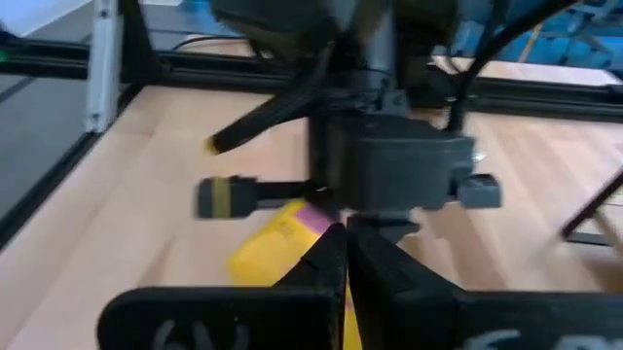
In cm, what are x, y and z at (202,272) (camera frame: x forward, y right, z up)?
(24.6, -9.1, -7.7)

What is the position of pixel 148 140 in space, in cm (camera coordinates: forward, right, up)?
(35.5, -19.3, 3.9)

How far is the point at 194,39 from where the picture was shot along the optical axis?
21.70 inches

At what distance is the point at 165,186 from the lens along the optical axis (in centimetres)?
30.7

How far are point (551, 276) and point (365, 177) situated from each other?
24.2 centimetres

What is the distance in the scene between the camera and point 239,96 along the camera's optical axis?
0.435 m

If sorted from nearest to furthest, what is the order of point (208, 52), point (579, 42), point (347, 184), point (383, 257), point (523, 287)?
point (383, 257), point (347, 184), point (523, 287), point (208, 52), point (579, 42)

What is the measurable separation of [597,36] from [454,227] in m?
3.602

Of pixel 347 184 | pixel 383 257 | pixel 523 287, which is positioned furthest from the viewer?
pixel 523 287

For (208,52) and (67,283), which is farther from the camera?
(208,52)

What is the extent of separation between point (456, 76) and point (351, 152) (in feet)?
1.402

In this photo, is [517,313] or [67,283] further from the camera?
[67,283]

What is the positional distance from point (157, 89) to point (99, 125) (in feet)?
0.326

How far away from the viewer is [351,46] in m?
0.164

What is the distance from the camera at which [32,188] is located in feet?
0.957

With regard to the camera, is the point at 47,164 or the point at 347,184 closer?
the point at 347,184

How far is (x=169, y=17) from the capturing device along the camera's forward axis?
2.864m

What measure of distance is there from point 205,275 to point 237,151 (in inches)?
5.99

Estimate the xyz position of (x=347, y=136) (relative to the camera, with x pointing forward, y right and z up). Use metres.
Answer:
(0.136, 0.012, 0.016)

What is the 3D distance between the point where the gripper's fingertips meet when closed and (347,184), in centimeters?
3.0

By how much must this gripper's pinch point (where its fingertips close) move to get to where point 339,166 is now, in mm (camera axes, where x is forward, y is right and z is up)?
(34, -1, 22)

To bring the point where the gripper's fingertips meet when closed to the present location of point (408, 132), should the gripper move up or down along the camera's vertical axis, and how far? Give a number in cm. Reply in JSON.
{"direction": "up", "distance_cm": 3.6}

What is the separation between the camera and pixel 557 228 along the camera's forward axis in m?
0.303

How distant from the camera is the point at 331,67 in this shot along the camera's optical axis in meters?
0.173

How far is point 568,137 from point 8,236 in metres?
0.623

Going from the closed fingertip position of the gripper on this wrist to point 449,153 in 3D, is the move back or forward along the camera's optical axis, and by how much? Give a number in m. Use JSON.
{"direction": "forward", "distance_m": 0.020}

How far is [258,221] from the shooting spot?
0.286m
